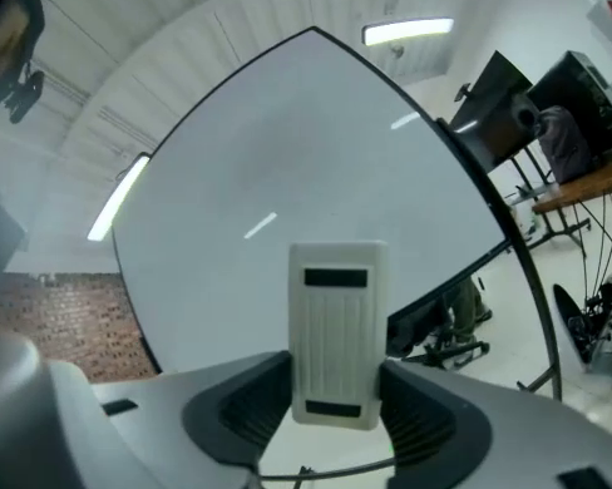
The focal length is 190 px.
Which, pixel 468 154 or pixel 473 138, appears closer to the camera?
pixel 468 154

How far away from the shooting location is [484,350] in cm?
78.7

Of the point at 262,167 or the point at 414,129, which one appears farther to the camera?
the point at 262,167

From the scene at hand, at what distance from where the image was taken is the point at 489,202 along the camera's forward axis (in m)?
0.305

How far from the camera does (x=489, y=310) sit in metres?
1.029

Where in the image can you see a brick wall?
[68, 317]

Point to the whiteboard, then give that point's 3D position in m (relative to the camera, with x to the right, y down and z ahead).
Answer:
(275, 167), at (-0.081, -0.196, 0.472)

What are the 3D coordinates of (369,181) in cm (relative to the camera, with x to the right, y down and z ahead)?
(13.8, -14.4, 39.8)

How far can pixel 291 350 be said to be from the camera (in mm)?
97

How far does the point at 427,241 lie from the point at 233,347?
583mm

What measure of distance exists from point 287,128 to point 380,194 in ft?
0.996

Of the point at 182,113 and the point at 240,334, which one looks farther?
the point at 182,113

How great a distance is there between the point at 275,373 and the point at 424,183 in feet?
1.441

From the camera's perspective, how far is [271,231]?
0.465m

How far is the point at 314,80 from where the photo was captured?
18.13 inches

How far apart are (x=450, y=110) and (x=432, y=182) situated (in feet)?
12.627

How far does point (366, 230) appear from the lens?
0.396m

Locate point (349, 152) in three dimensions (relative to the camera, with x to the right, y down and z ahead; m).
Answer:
(0.097, -0.219, 0.416)

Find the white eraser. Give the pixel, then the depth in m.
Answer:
[336,317], 0.092 m

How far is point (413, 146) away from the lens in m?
0.371
